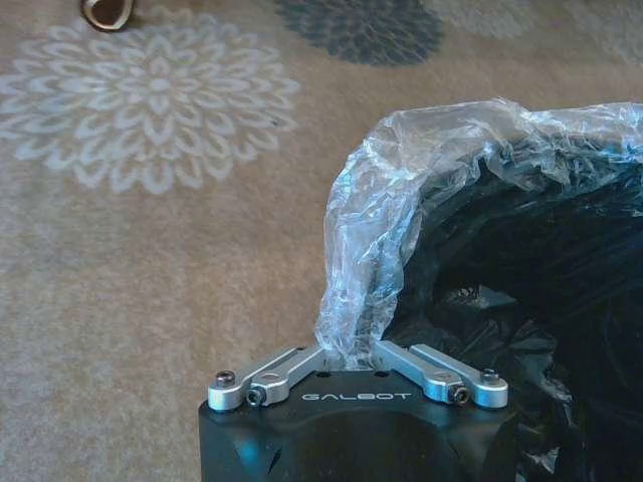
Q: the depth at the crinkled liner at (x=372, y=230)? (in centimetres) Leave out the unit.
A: 15.5
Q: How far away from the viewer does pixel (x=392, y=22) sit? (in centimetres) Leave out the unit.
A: 85.8
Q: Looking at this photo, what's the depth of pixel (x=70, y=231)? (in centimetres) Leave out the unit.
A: 47.6
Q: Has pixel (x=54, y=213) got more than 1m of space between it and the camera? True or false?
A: False.
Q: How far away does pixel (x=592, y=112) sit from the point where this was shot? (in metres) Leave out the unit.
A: 0.195
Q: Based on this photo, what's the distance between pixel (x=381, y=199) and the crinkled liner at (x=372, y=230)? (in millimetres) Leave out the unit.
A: 13
